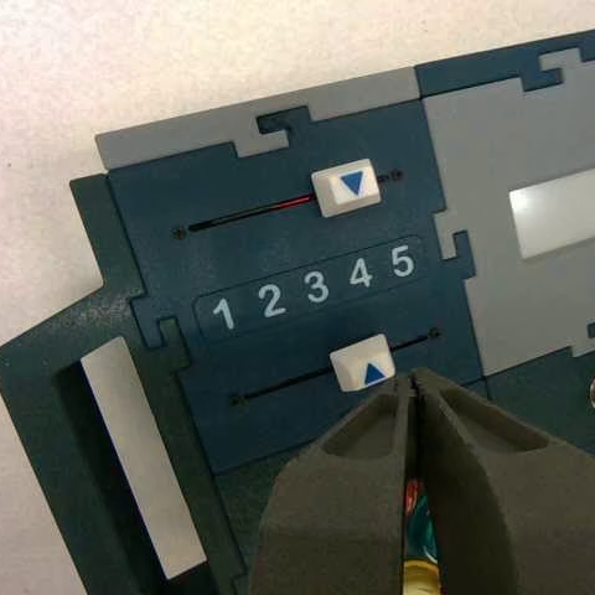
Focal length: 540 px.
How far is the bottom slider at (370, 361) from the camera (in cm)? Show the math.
True span ≈ 1.9 cm
Opposite edges: (336, 374), (390, 354)
Apparent span = √((390 - 336)² + (374 - 354)²) = 58 px
Depth = focal length × true span / apparent span = 540 × 1.9 / 58 = 17.7 cm
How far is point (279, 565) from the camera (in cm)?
6.9
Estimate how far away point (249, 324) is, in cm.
16.9
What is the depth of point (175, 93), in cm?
23.1
